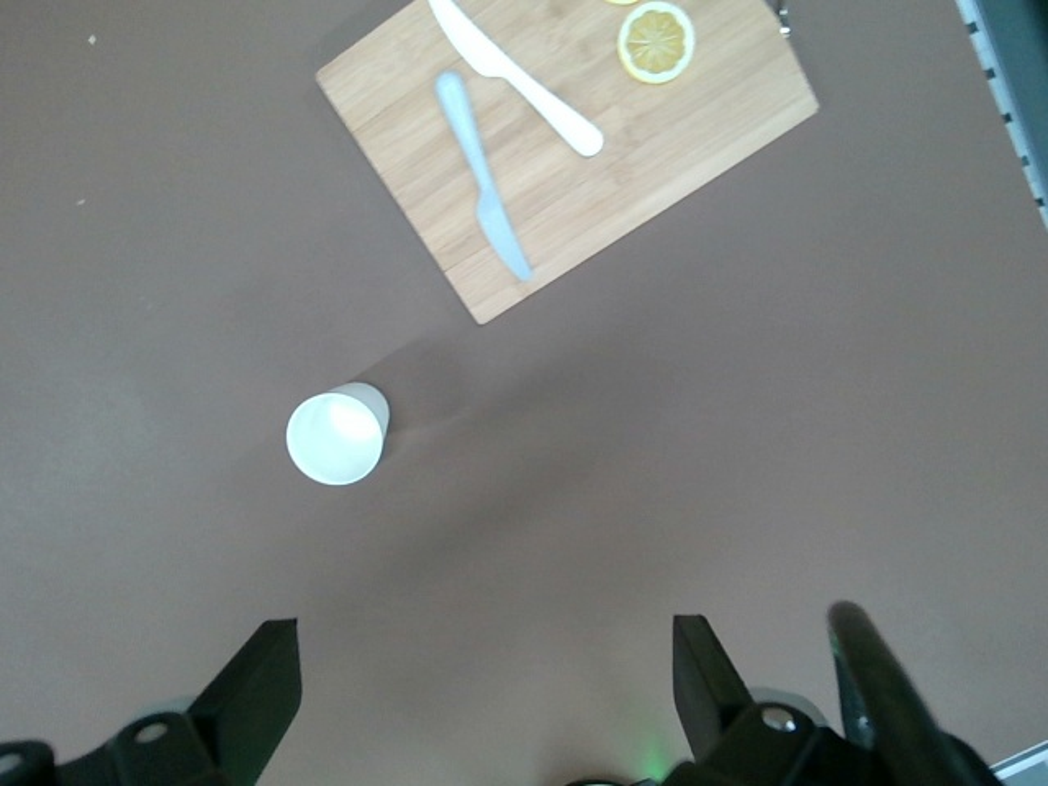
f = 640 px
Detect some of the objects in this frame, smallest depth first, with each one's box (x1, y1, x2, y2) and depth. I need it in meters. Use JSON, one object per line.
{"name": "lemon slice", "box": [617, 0, 694, 84], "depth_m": 0.492}
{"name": "plastic knife", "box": [429, 0, 604, 157], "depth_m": 0.492}
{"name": "plastic knife", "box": [436, 72, 532, 280], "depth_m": 0.497}
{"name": "wooden cutting board", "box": [318, 0, 817, 324], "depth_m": 0.503}
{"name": "white cup", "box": [287, 382, 390, 485], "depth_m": 0.511}

